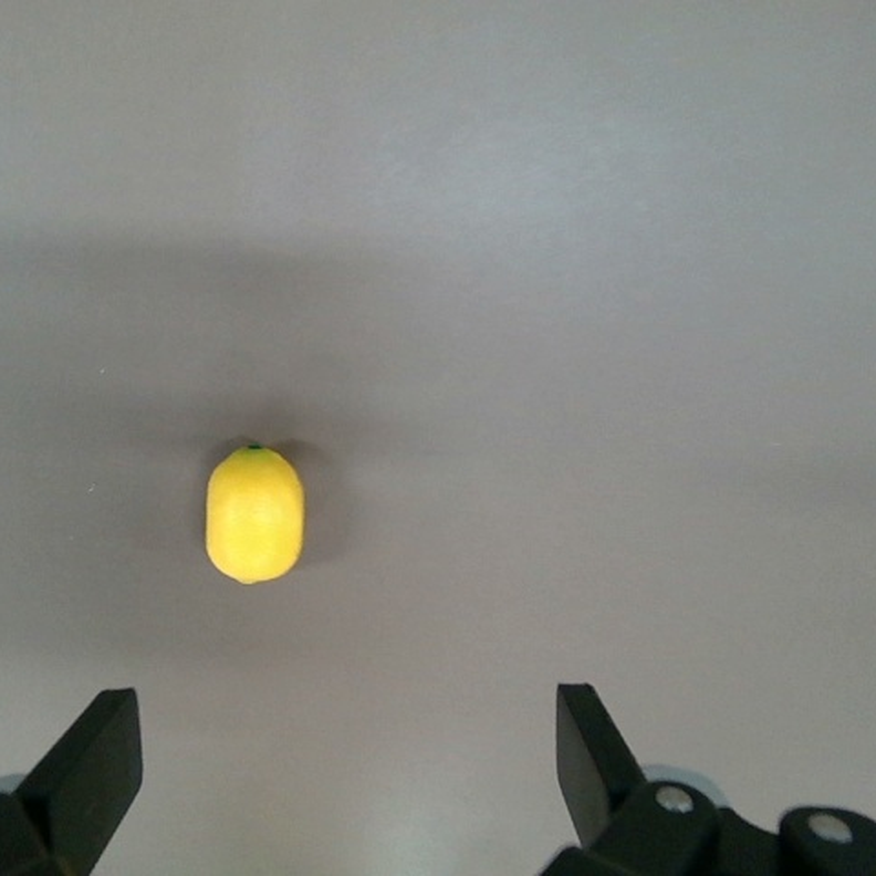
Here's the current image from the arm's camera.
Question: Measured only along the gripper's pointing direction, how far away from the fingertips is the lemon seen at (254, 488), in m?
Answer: 0.25 m

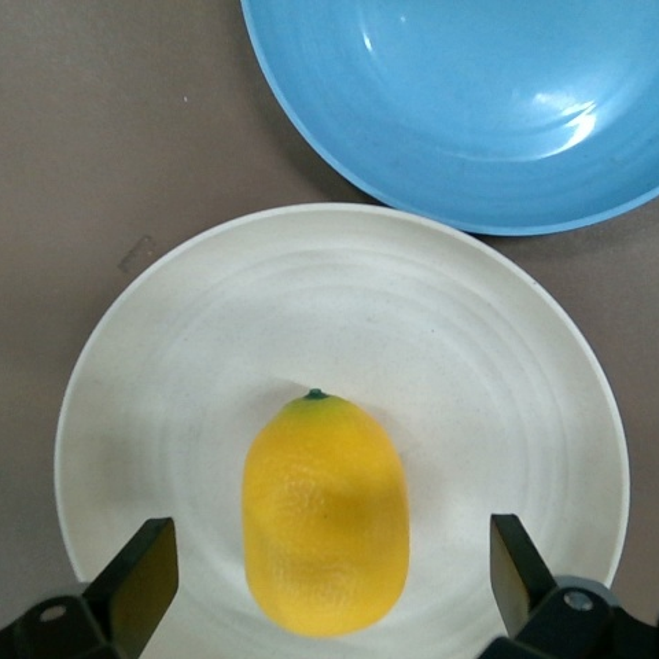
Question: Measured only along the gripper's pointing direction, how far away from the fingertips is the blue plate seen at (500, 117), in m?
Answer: 0.06 m

